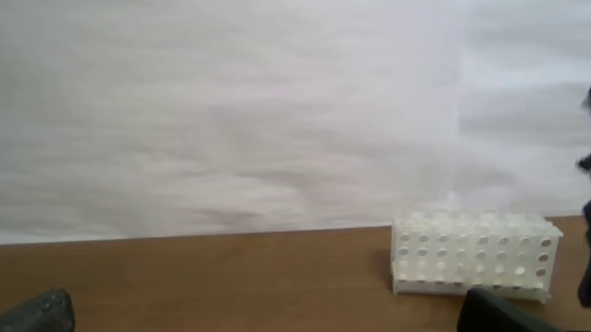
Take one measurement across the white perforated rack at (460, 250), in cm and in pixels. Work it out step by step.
Physical span ≈ 19.2 cm
Edge pixels: (392, 249), (553, 258)
Apparent span = √((553 − 392)² + (258 − 249)²) = 161 px
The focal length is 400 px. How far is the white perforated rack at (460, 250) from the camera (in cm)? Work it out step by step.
Depth = focal length × physical span ÷ apparent span = 400 × 19.2 ÷ 161 = 47.7 cm
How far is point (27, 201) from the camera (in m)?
0.70
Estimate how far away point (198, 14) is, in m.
0.59
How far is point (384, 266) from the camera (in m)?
0.56
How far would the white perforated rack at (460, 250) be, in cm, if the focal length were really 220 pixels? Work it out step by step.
Depth = focal length × physical span ÷ apparent span = 220 × 19.2 ÷ 161 = 26.2 cm
